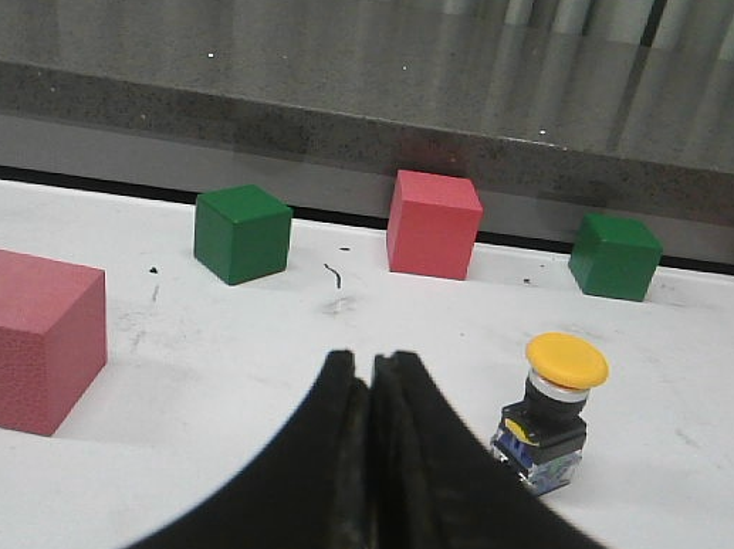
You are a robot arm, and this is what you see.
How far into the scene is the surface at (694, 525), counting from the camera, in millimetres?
The estimated depth of the surface at (694, 525) from the camera is 350 millimetres.
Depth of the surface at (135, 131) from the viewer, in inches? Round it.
The z-distance from the camera to the surface at (135, 131) is 22 inches.
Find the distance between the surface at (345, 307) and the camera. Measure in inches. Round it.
The surface at (345, 307) sits 19 inches from the camera.
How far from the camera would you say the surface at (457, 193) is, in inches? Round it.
Seen from the camera, the surface at (457, 193) lies at a depth of 21 inches.
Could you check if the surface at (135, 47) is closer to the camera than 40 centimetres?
no
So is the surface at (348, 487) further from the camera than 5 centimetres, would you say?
yes
